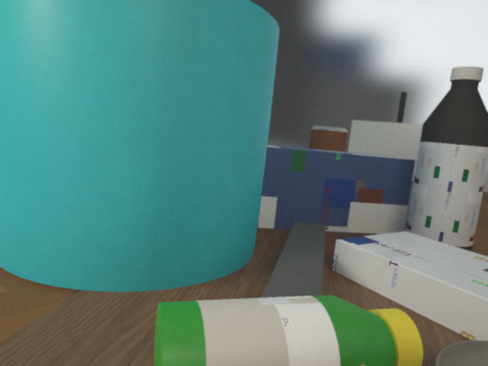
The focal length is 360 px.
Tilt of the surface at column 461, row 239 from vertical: 0 deg
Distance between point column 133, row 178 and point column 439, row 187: 318 mm
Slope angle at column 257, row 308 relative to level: 7 deg
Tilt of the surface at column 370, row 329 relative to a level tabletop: 44 deg
